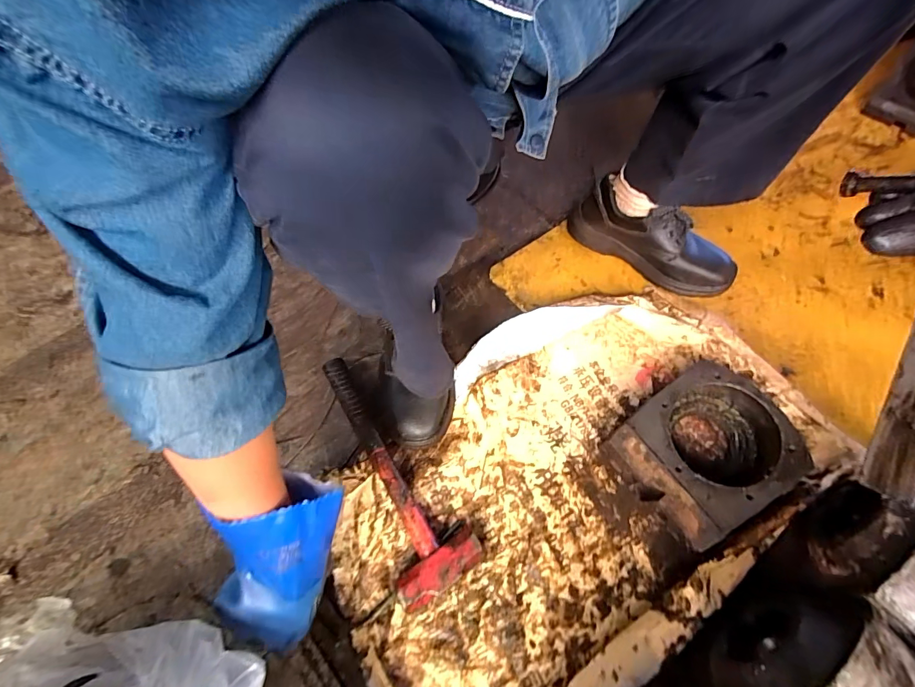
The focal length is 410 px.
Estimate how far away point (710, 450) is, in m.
0.477
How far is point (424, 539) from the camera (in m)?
0.525
